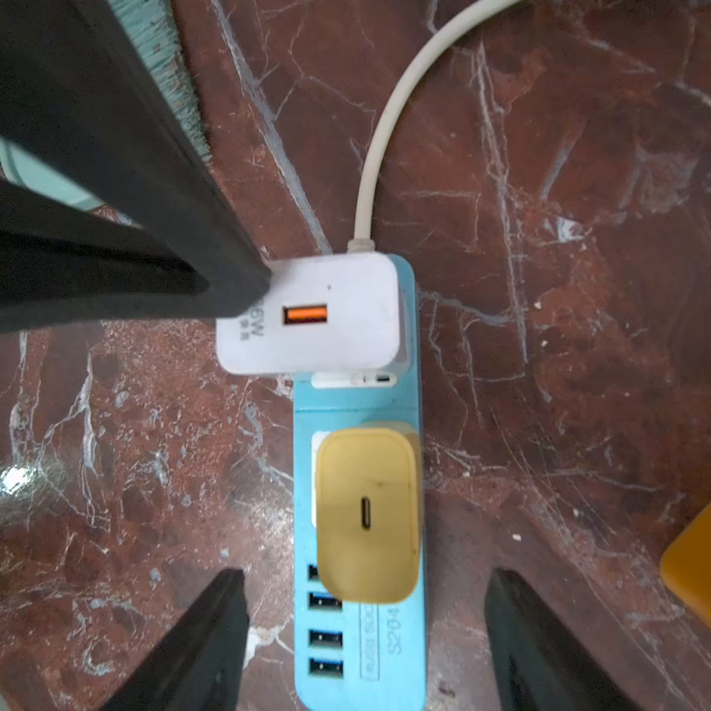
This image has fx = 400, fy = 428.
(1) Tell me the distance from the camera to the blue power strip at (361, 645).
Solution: 145 mm
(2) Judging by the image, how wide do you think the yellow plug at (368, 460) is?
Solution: 29 mm
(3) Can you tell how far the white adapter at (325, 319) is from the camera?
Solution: 104 mm
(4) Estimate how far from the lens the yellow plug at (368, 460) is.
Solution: 108 mm
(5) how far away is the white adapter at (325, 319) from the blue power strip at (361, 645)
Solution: 115 mm
